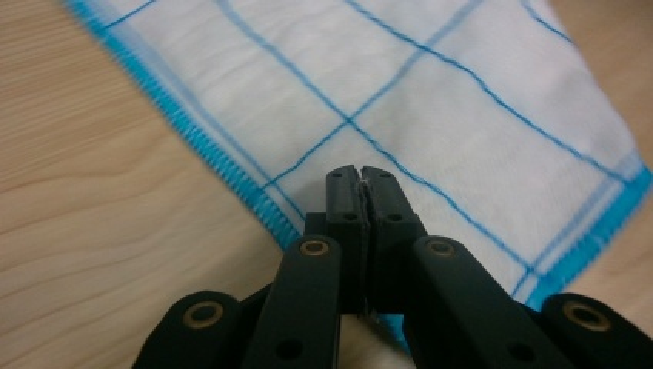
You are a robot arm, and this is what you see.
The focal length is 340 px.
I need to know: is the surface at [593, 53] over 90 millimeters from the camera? Yes.
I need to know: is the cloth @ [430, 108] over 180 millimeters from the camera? No.
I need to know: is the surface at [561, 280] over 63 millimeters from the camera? Yes.
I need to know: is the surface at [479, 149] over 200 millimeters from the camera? No.
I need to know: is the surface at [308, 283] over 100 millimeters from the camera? No.
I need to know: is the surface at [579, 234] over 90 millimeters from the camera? Yes.
